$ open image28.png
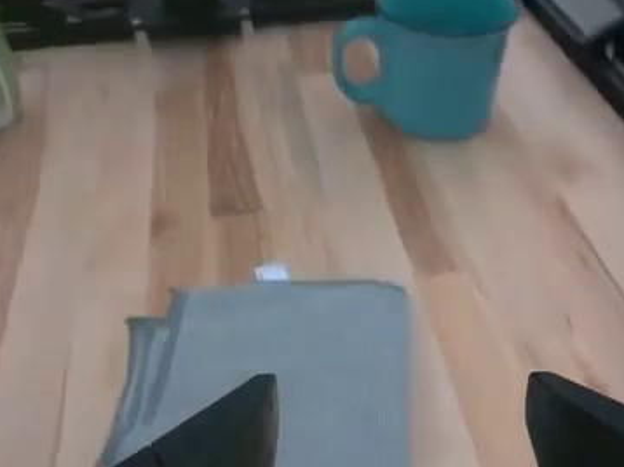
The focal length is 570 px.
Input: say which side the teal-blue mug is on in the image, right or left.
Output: right
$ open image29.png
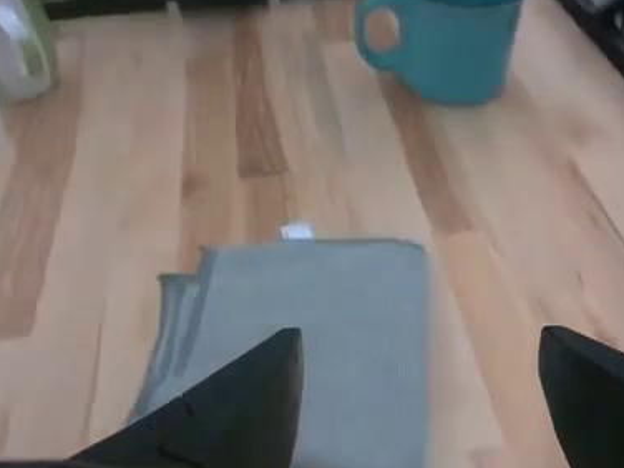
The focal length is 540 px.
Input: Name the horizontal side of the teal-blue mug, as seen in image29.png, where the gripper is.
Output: left
